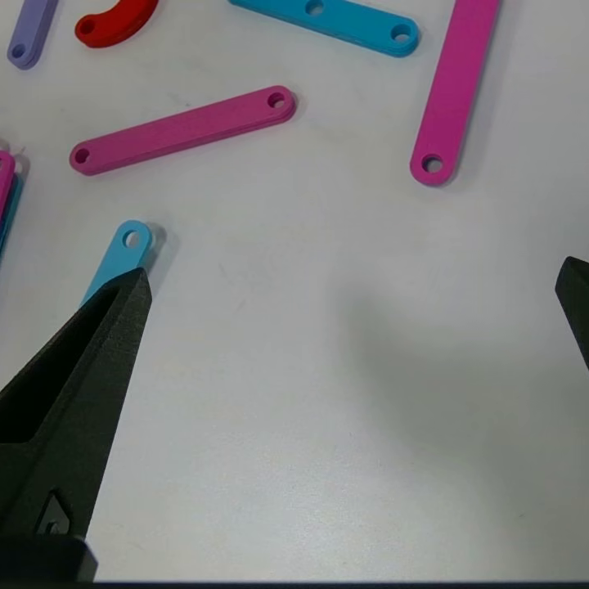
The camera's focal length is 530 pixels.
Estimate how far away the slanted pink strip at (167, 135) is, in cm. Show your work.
Physical span ≈ 13.0 cm
Edges: (69, 163), (296, 99)
Apparent span = √((296 - 69)² + (163 - 99)²) = 236 px
Depth = focal length × physical span / apparent span = 530 × 13.0 / 236 = 29.2 cm
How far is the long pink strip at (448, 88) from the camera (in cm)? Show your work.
Physical span ≈ 2.1 cm
Edges: (432, 84), (475, 96)
Apparent span = √((475 - 432)² + (96 - 84)²) = 45 px
Depth = focal length × physical span / apparent span = 530 × 2.1 / 45 = 24.7 cm
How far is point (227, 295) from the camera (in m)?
0.260
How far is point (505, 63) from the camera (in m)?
0.255
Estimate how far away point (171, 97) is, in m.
0.295
